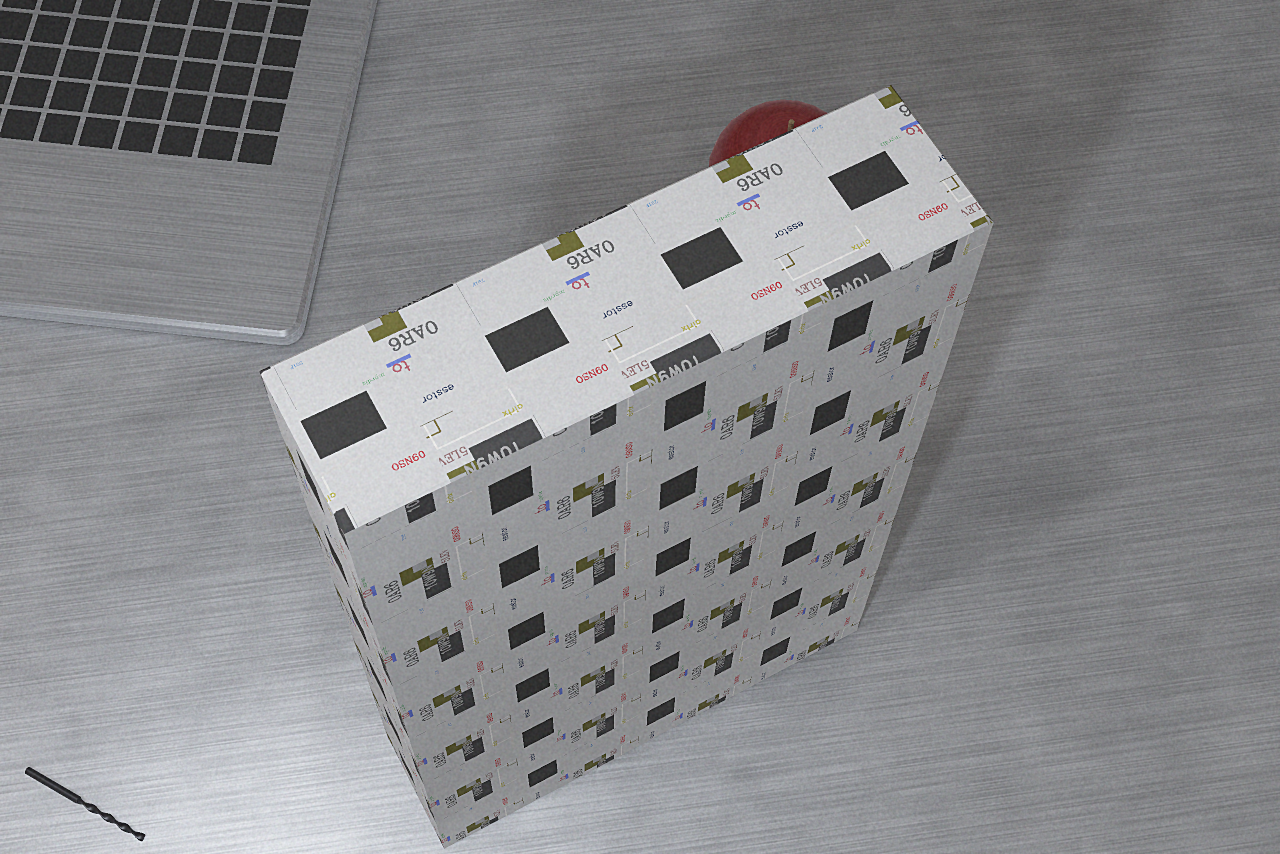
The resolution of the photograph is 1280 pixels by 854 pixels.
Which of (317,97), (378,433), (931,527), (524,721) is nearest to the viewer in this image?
(378,433)

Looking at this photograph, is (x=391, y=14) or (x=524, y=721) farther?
(x=391, y=14)

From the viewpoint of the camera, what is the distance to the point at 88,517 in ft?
2.656

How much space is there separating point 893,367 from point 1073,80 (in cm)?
41.6

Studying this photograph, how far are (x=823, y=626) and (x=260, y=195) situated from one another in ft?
1.093

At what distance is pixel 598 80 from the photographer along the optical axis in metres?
0.918

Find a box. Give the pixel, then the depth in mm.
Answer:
[633, 454], 516 mm

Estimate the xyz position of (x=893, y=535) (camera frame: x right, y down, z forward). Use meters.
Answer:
(0.110, 0.047, 0.811)

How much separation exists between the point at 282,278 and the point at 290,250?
0.015 meters

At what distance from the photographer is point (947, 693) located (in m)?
0.780

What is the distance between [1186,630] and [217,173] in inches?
19.00

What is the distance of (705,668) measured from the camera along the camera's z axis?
0.723 metres

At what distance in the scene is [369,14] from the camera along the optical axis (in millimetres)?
922

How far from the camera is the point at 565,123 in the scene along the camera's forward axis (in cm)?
90.6

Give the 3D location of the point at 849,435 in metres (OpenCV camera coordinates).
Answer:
(0.066, 0.003, 0.590)

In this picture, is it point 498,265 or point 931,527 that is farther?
point 931,527

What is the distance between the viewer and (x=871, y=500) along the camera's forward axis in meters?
0.655

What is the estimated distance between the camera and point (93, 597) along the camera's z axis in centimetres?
79.3
